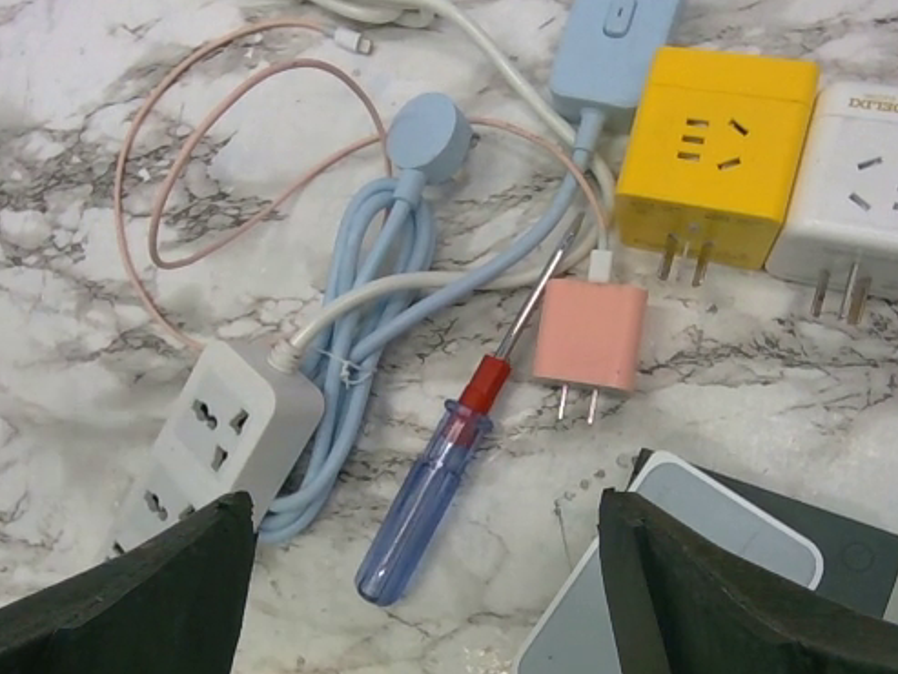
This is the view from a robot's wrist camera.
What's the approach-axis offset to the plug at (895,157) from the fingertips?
0.137 m.
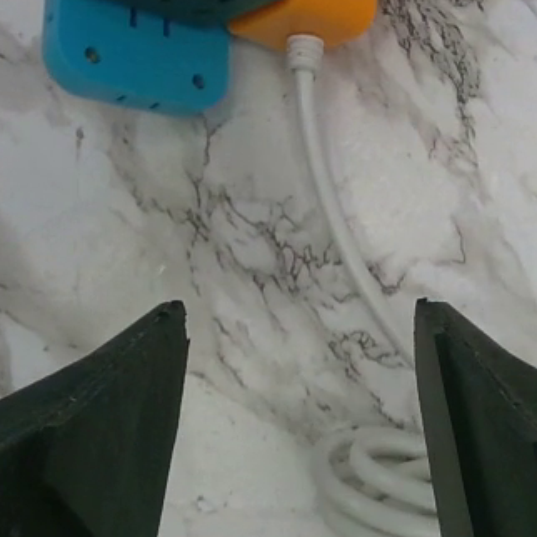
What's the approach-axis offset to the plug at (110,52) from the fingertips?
0.108 m.
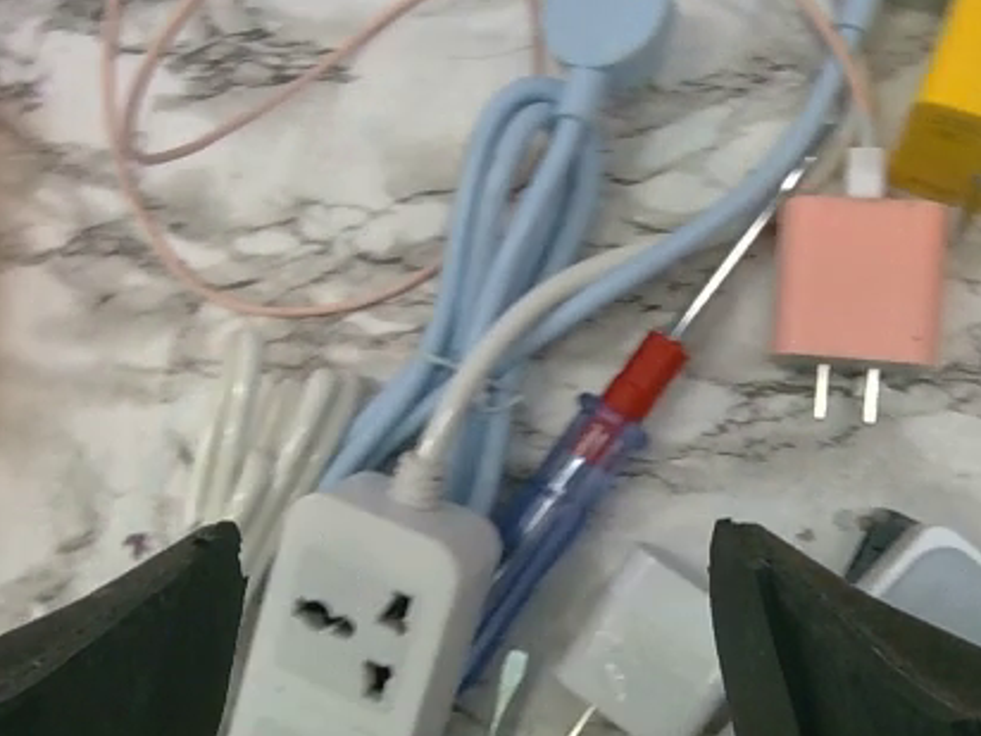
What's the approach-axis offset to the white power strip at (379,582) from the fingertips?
0.038 m.
